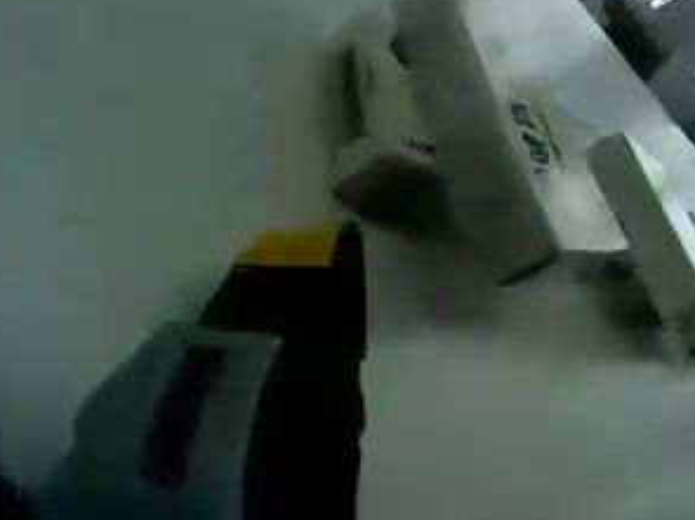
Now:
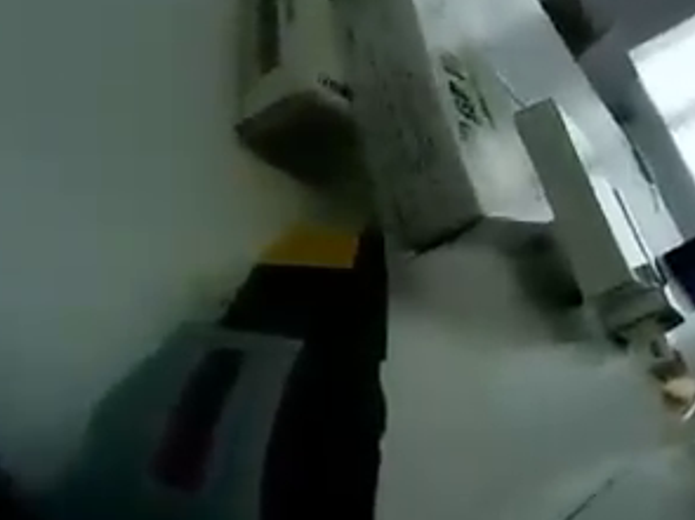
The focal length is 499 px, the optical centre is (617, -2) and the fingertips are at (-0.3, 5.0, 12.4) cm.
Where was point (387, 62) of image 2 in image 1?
[463, 121]
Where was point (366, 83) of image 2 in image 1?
[445, 140]
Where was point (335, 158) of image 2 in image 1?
[427, 212]
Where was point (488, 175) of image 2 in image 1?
[564, 211]
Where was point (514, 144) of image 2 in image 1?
[587, 179]
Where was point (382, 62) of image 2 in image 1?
[459, 121]
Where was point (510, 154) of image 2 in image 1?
[583, 188]
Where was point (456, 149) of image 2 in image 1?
[531, 191]
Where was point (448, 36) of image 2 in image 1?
[513, 77]
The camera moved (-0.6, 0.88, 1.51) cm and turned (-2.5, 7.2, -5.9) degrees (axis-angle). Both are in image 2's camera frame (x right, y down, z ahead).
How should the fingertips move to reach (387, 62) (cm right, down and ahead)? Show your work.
Same point in image 1: (463, 121)
Lens distortion: too large to triangulate
Depth by eye ≈ 13.5 cm
Right of the camera ≈ -6.8 cm
Down from the camera ≈ 1.9 cm
Offset = (right, down, depth) − fingertips = (-6.8, 1.9, 13.5) − (-0.3, 5.0, 12.4) = (-6.5, -3.1, 1.1) cm
Would the fingertips close on that exact spot? no
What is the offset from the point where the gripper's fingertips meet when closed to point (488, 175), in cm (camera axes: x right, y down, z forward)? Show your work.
Same point in image 1: (564, 211)
Lens distortion: too large to triangulate
Depth by eye ≈ 13.2 cm
Right of the camera ≈ -3.7 cm
Down from the camera ≈ 5.0 cm
Offset = (right, down, depth) − fingertips = (-3.7, 5.0, 13.2) − (-0.3, 5.0, 12.4) = (-3.4, 0.0, 0.8) cm
Would the fingertips close on that exact spot? maybe
